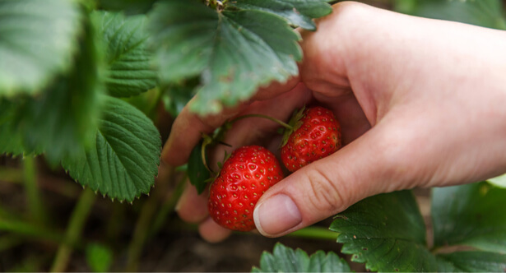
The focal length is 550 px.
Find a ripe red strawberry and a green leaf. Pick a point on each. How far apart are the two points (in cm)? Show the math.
Ripe red strawberry: pixel (242, 187), depth ≈ 22.5 cm
Green leaf: pixel (119, 154), depth ≈ 22.5 cm
Difference across the image ≈ 5.2 cm
Depth difference = 22.5 - 22.5 = 0.0 cm
Distance = sqrt(difference across the image^2 + depth difference^2) = sqrt(5.2^2 + 0.0^2) = 5.2 cm
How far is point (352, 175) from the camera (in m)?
0.204
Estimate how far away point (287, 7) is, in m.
0.199
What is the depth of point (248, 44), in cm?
18.5
